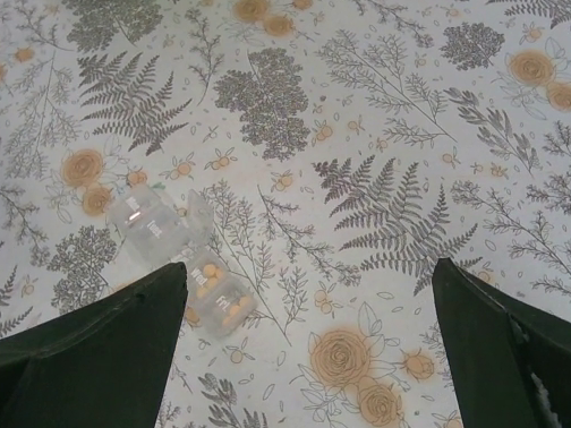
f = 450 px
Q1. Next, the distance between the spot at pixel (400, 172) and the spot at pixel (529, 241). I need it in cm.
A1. 11.5 centimeters

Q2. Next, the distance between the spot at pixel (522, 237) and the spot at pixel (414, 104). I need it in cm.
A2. 15.0 centimeters

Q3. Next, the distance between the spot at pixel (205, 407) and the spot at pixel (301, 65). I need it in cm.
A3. 31.5 centimeters

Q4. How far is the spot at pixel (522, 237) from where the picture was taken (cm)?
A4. 33.6 centimeters

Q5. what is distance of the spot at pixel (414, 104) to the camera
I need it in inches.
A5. 15.7 inches

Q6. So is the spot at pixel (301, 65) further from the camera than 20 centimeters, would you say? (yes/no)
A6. Yes

